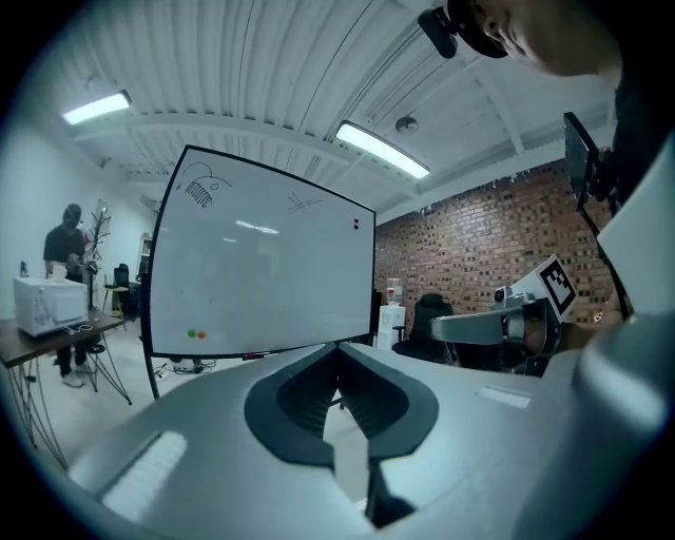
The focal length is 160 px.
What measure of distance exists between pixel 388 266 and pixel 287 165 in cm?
246.2

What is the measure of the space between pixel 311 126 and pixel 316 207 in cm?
146.0

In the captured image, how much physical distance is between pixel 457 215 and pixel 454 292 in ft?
3.440

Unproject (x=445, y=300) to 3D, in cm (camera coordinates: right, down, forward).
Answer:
(146.8, 44.3, 190.3)

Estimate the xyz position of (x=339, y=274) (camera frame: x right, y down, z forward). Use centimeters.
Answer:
(1.0, 4.2, 91.4)

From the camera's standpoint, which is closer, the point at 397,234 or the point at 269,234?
the point at 269,234

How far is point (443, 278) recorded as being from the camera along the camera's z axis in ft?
6.455

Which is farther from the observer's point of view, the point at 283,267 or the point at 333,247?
the point at 333,247

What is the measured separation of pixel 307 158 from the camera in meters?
2.034

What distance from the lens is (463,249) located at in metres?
1.745

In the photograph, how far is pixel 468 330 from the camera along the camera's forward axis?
126mm

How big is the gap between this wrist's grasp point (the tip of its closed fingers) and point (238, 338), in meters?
0.678

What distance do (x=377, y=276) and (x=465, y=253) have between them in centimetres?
172.7

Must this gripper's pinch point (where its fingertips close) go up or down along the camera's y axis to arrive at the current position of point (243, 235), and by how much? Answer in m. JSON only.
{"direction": "up", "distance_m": 0.189}

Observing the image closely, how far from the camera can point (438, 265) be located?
2060 mm

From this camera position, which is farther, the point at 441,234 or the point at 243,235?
the point at 441,234

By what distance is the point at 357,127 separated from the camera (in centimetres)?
111.5

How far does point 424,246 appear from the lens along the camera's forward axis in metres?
2.293

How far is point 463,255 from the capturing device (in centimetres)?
173.9

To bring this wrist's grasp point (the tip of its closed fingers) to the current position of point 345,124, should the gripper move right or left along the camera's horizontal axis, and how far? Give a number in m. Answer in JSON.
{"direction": "right", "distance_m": 0.060}

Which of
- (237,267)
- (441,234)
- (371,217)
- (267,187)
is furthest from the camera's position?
(441,234)

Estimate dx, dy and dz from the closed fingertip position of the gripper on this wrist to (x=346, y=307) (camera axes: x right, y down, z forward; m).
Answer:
(0.046, 0.186, 0.827)

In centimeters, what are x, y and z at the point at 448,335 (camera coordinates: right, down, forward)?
(11.3, 7.0, 13.5)

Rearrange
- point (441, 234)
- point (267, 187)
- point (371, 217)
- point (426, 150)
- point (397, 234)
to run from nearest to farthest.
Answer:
point (267, 187), point (371, 217), point (426, 150), point (441, 234), point (397, 234)

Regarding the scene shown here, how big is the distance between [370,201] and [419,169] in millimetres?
1682

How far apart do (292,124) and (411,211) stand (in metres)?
2.224

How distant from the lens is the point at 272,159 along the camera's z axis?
201.2 cm
